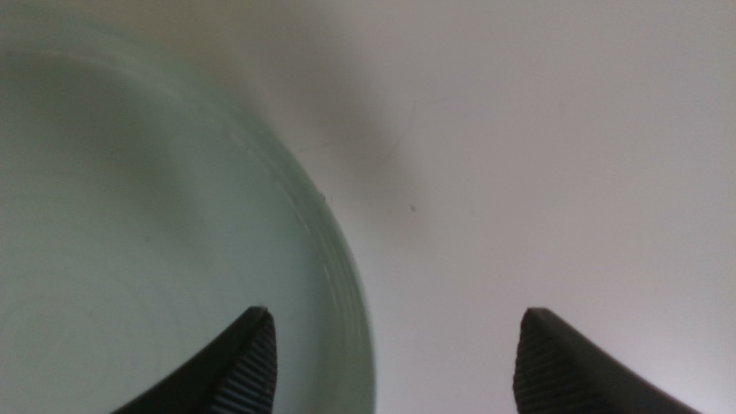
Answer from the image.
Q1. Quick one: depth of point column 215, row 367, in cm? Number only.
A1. 8.8

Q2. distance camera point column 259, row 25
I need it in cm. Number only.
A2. 13.2

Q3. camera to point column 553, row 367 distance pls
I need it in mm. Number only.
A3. 97

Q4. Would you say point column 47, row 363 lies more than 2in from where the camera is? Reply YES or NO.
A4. YES

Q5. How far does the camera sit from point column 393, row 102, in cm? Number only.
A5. 13.5

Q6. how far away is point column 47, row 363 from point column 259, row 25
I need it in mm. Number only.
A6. 110

